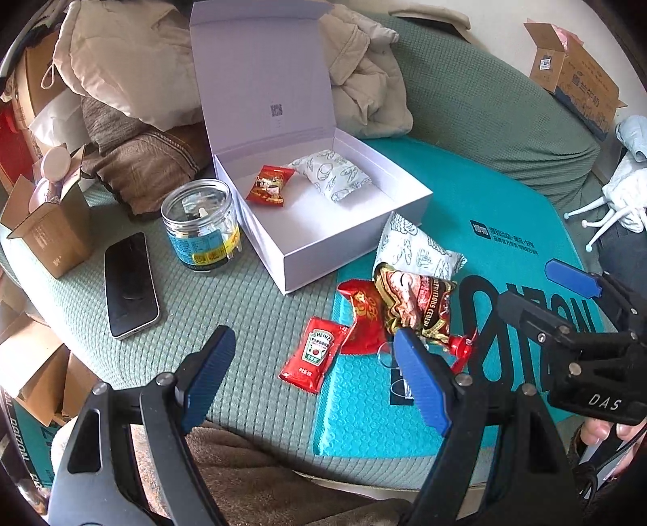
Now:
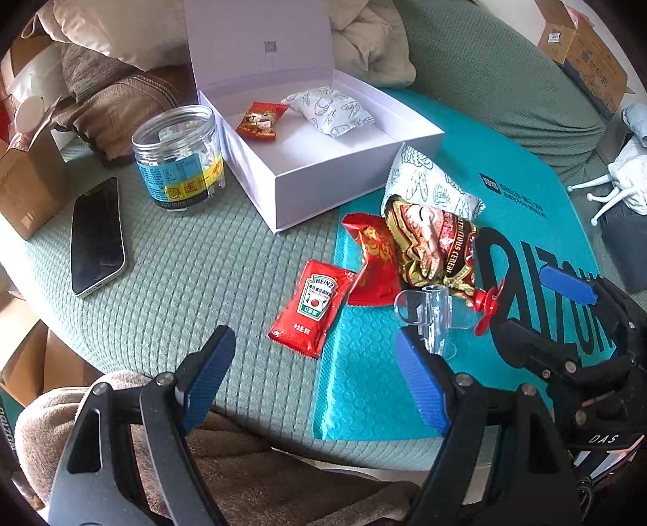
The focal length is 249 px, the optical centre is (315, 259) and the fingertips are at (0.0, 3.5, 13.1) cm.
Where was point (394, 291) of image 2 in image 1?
[379, 342]
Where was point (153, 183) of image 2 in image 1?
[182, 250]
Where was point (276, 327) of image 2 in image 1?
[285, 370]
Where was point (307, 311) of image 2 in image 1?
[310, 358]
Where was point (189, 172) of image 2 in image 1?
[213, 244]
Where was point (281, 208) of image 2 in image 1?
[289, 277]
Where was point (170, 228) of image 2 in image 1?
[197, 286]
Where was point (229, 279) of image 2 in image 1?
[248, 332]
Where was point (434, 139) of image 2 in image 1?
[422, 202]
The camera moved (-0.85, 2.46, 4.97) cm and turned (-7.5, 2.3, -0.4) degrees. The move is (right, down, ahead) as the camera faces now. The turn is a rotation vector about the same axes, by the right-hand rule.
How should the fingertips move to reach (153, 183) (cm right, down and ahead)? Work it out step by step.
Match in image 1: (182, 250)
Lens distortion: too large to triangulate
Depth ≈ 16.9 cm
Right of the camera ≈ -13.5 cm
Down from the camera ≈ -6.4 cm
From the fingertips = (right, down, depth) − fingertips = (-13.5, -6.4, 16.9) − (0.0, 3.5, 13.1) = (-13.5, -9.9, 3.8) cm
Would the fingertips close on that exact spot? no
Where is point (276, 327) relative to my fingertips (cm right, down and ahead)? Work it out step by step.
Match in image 1: (285, 370)
Lens distortion: small
Without the rotation = (285, 370) rotated by (7.5, -2.3, 0.4) degrees = (276, 333)
Shift in y = 333 − 327 = 6 px, too small to triangulate
Depth ≈ 16.7 cm
Right of the camera ≈ -2.7 cm
Down from the camera ≈ 4.7 cm
From the fingertips = (right, down, depth) − fingertips = (-2.7, 4.7, 16.7) − (0.0, 3.5, 13.1) = (-2.7, 1.2, 3.6) cm
Would the fingertips close on that exact spot? no
